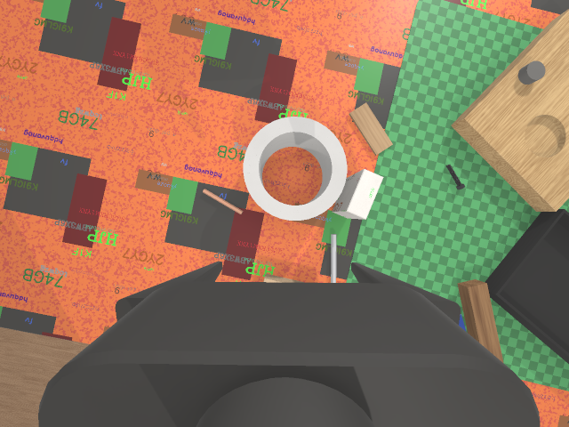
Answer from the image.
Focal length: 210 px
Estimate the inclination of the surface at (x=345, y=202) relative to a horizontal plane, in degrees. 90
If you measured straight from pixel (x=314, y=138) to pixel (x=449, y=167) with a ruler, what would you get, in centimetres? 18.2
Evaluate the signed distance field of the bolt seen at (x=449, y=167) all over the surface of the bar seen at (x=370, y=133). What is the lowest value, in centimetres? 7.3
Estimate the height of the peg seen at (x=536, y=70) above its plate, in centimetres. 0.9
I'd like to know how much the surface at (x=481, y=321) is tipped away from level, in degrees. 0
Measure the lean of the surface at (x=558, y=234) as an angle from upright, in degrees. 90
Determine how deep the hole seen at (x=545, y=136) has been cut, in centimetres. 0.6
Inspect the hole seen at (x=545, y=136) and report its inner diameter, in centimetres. 5.1
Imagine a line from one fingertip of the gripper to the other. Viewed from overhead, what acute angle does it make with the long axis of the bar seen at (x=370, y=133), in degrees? 57
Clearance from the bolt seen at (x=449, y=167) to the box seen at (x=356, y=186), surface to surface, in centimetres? 11.0
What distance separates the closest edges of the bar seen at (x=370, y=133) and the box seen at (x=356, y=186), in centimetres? 4.1
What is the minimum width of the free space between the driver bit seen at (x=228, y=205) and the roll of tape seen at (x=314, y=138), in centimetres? 2.1
